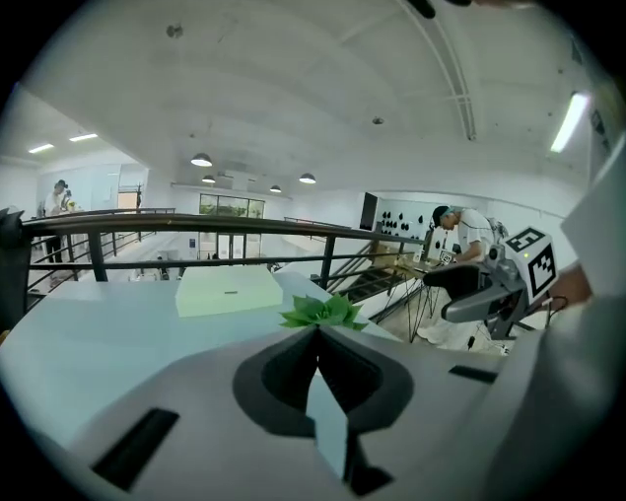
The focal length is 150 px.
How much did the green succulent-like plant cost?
The photo can't show what the plant cost, so I can't tell.
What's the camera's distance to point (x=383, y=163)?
Roughly 3.53 meters.
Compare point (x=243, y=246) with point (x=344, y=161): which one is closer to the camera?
Point (x=344, y=161) is nearer.
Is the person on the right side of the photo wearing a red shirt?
No, it's white
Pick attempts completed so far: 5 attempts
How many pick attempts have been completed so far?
5 attempts have been completed so far.
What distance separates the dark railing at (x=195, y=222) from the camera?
That's 0.57 meters.
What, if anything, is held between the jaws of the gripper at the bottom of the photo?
Nothing that can be seen
